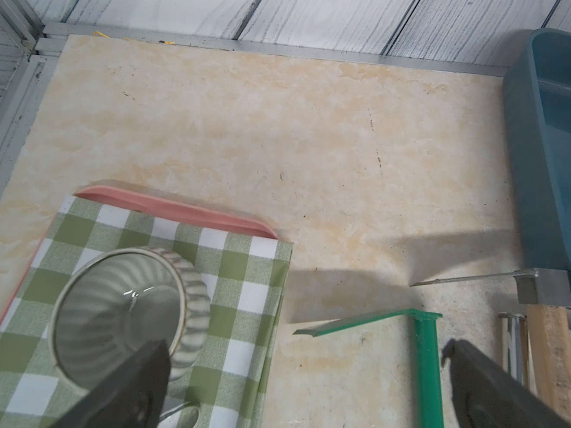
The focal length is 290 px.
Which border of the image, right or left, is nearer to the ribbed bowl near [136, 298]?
left
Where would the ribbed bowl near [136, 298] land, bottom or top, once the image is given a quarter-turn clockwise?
top
